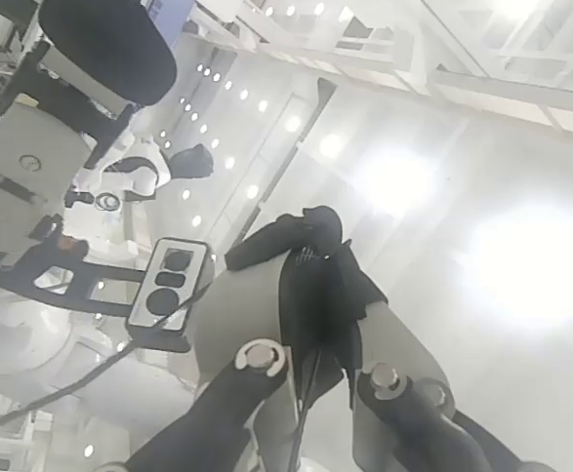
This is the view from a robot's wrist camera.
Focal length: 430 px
(1) Please tell me the depth of pixel 268,51 as seen from the camera. I need it in cm. Format: JSON
Solution: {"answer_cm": 704}
(2) Is pixel 187,6 less than 300 cm from the camera? Format: JSON
Solution: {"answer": false}
(3) What depth would a depth sensor at the camera report for pixel 190,203 (cm)? Format: JSON
Solution: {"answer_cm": 742}
(4) Please tell me whether pixel 456,247 or pixel 264,12 is farther from the camera. Format: JSON
Solution: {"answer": "pixel 264,12"}
(5) What's the camera depth reading for pixel 355,194 (cm)? Format: JSON
Solution: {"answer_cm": 584}
(6) What depth would a depth sensor at the camera report for pixel 345,134 (cm)? Format: JSON
Solution: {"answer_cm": 630}
(7) Length of the straight line joining pixel 264,12 and pixel 268,51 (cm)? Format: JSON
Solution: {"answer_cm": 53}
(8) Taking depth into account, what's the distance between pixel 187,6 and pixel 190,203 (cm)? Format: JSON
Solution: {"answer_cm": 281}
